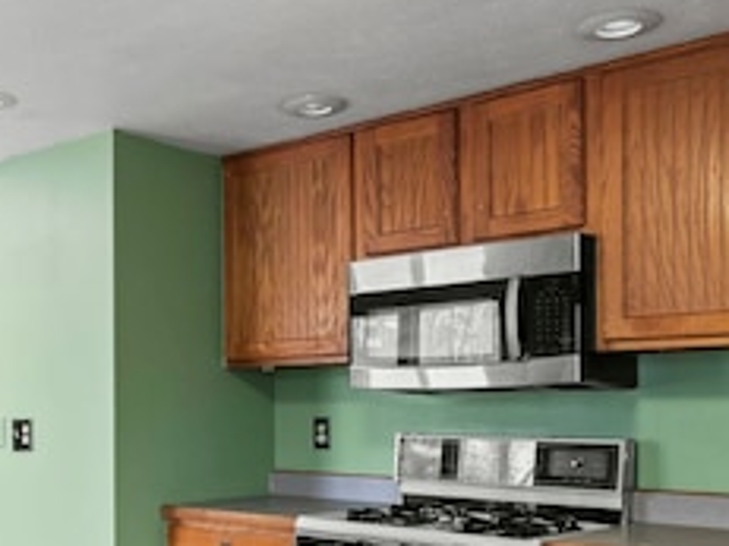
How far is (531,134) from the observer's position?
10.2 ft

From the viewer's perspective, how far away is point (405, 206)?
3344 mm

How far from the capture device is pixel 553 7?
2591 mm

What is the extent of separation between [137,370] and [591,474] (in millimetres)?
1498

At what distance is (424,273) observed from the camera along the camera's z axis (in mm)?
3217

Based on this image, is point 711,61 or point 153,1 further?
point 711,61

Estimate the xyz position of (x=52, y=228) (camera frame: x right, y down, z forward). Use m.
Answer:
(-1.14, -0.16, 3.52)

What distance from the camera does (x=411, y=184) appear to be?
3.34 metres

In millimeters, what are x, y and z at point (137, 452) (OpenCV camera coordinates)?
(-785, 618, 3314)

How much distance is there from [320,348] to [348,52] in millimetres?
1085

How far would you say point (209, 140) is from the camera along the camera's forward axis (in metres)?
3.57

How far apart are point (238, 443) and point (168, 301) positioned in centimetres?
64

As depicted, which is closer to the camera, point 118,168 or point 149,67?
point 149,67

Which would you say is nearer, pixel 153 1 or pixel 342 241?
pixel 153 1

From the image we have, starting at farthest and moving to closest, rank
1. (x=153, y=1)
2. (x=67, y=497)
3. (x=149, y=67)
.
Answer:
(x=67, y=497) > (x=149, y=67) > (x=153, y=1)

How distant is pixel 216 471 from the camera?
3643 mm

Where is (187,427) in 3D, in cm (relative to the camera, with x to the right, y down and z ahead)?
(-65, 56, 354)

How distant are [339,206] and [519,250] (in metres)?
0.72

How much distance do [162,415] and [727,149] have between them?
1.90 metres

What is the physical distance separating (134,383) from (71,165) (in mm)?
817

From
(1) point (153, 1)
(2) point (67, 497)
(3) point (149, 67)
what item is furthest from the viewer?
(2) point (67, 497)

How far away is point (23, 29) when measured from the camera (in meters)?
2.48

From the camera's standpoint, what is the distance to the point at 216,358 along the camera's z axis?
369cm
